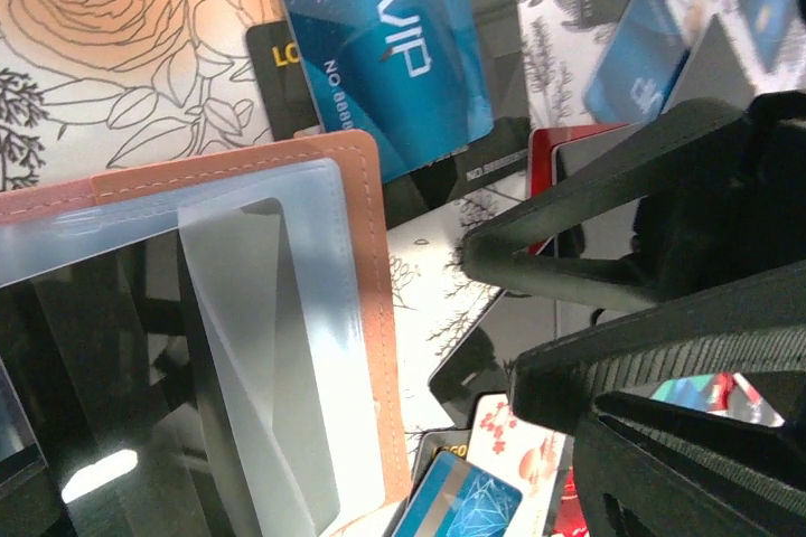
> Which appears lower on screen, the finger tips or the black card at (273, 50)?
the finger tips
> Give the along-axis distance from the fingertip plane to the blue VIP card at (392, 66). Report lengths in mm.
57 mm
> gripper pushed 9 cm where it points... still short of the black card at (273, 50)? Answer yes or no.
no
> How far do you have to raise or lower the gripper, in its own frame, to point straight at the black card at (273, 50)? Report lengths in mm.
up 70 mm
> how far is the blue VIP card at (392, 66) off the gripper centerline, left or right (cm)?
right 1.0 cm
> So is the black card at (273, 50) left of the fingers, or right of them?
left
